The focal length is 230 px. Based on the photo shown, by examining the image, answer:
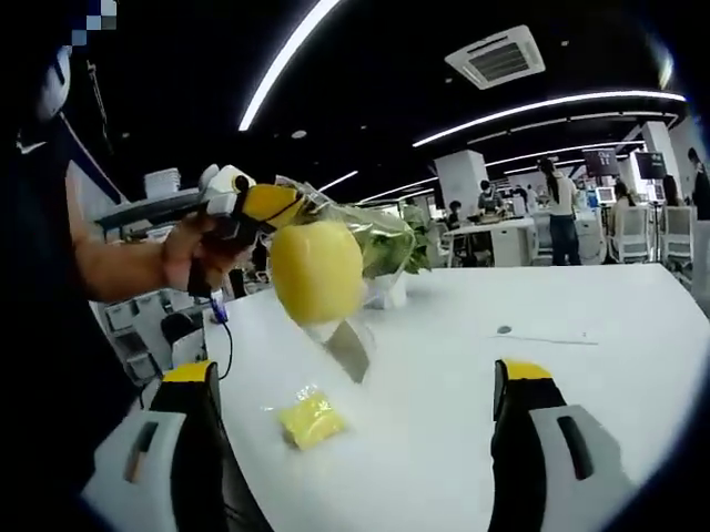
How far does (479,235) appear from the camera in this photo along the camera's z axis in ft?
11.163

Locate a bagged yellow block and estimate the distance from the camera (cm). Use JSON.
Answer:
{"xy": [316, 270], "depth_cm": 14.2}

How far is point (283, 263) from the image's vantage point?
0.487 feet

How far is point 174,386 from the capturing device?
0.065 metres

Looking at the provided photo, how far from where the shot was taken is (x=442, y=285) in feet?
3.108

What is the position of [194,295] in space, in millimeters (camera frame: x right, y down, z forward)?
(-204, 42, 241)

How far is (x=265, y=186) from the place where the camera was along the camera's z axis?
0.573 ft

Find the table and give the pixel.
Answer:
(621, 366)

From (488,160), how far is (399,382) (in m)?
6.819

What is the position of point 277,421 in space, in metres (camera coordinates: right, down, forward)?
(-0.146, 0.297, 0.341)

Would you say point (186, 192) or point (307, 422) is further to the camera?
point (186, 192)

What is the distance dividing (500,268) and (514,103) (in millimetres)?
3391

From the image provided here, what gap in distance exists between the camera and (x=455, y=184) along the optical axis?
5.206m

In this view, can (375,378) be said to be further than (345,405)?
Yes

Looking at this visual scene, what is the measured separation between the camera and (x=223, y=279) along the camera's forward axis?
250mm

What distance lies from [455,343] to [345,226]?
46.6 centimetres

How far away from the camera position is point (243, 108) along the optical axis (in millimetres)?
2113

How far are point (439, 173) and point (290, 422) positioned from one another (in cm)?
614.7

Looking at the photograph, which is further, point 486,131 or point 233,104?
point 486,131
